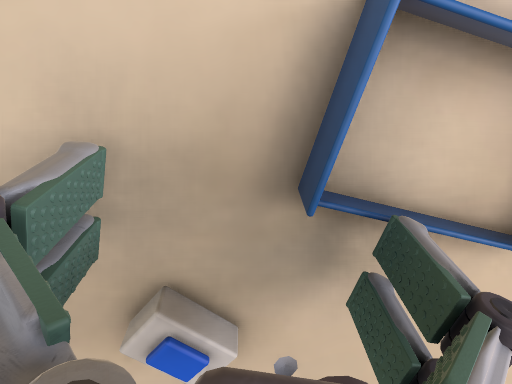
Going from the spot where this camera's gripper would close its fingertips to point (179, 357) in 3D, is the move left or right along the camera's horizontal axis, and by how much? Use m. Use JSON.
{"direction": "left", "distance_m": 0.031}

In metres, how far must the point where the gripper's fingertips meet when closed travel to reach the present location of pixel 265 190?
0.025

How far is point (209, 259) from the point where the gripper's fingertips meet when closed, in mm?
37

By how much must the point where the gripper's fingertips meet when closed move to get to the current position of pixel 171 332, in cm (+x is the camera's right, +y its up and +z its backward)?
(-3.5, -4.9, -2.2)

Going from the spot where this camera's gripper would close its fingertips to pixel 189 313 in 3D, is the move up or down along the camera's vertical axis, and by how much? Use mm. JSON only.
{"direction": "down", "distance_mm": 43}

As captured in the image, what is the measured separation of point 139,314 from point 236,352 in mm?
55

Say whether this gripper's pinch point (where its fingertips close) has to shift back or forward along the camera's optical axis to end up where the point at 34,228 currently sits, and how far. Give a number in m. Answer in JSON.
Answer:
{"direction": "back", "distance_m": 0.055}

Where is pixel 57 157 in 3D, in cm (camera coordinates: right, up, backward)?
(-6.1, 1.1, -10.0)

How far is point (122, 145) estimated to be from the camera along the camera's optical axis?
0.135m

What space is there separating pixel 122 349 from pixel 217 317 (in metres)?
0.049

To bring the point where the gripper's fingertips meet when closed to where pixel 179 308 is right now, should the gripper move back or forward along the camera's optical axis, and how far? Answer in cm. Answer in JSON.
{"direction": "forward", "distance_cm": 2.8}

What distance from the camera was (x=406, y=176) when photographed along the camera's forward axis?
0.146 metres

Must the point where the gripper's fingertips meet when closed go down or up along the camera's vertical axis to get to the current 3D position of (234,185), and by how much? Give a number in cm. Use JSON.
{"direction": "up", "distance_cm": 2.1}

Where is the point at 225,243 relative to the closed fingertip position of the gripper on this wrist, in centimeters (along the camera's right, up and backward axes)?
(-0.9, -0.7, -2.4)

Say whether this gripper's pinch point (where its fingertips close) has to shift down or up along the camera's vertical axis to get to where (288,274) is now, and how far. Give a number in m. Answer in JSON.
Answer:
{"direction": "down", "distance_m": 0.025}

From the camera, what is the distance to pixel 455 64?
126 millimetres

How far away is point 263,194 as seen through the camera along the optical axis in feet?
0.485

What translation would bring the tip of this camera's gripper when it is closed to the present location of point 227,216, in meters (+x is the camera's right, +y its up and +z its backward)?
(-0.008, 0.007, -0.018)

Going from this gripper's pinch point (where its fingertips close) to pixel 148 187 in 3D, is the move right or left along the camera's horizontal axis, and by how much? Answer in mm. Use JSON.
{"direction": "left", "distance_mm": 42}

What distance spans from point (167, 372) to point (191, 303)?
34 mm
